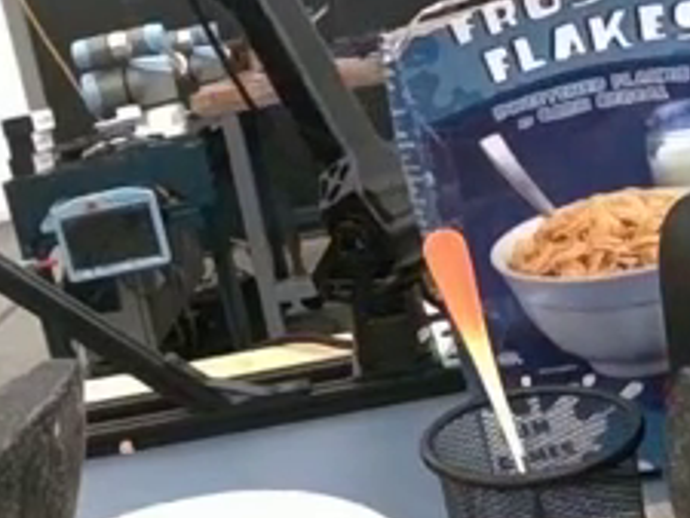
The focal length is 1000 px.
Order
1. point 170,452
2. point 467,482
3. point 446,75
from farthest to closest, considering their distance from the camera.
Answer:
point 170,452 > point 446,75 > point 467,482

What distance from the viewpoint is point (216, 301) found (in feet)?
10.187

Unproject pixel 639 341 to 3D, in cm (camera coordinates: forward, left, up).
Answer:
(52.7, -15.1, -4.3)

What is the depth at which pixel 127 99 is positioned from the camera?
111.17 inches

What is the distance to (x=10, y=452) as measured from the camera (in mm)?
82

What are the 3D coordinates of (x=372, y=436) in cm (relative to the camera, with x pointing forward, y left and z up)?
(67.6, -1.7, -12.0)

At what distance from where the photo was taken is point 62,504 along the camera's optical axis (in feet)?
0.317

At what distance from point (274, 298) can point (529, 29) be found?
242.9 cm

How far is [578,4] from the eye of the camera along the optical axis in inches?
19.77

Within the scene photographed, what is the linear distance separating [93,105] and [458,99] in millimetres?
2468

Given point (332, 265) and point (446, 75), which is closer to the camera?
point (446, 75)

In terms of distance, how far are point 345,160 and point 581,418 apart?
323mm

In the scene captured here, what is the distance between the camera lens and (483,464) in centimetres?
43.6

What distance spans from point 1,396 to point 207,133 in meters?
2.777

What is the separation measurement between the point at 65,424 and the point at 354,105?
0.644m

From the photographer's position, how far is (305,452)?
0.668 m

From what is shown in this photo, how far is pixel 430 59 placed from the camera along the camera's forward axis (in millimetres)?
526

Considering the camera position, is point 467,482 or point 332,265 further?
point 332,265

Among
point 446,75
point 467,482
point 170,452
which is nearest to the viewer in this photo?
point 467,482

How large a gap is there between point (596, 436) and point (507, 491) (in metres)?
0.069

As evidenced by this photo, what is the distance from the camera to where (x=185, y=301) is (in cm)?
300.3

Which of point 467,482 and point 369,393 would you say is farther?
point 369,393

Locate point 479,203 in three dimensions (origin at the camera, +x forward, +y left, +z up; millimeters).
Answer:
(539, -71, 30)
